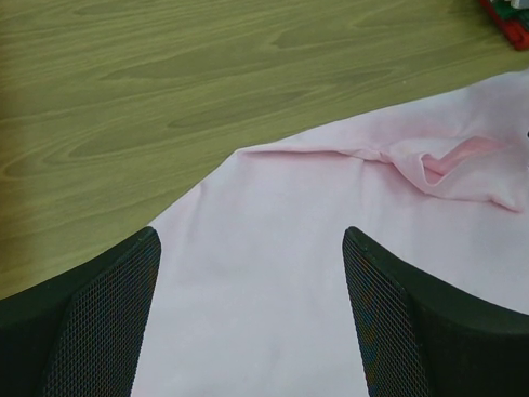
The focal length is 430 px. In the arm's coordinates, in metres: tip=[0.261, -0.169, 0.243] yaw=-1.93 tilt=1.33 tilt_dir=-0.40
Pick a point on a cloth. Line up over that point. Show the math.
Cloth: pixel (250, 352)
Where the gripper would land: (220, 324)
Offset right in the image ≈ 0.025 m
Offset up in the image ≈ -0.022 m
Image right, in the arm's axes = (cos(yaw), sin(yaw)) = (cos(-1.93), sin(-1.93)) = (-0.352, -0.936)
Image up, in the arm's axes = (-sin(yaw), cos(yaw)) = (0.936, -0.352)
Move = offset right × image right + offset up × image up = 0.025 × (-0.352, -0.936) + (-0.022) × (0.936, -0.352) = (-0.029, -0.016) m
Target = tip + move = (0.261, -0.169) + (-0.029, -0.016) = (0.232, -0.185) m
Distance to move = √((-0.029)² + (-0.016)²) = 0.033 m
Lined up to begin with (within 0.02 m)? 0.033 ≥ 0.02, so no
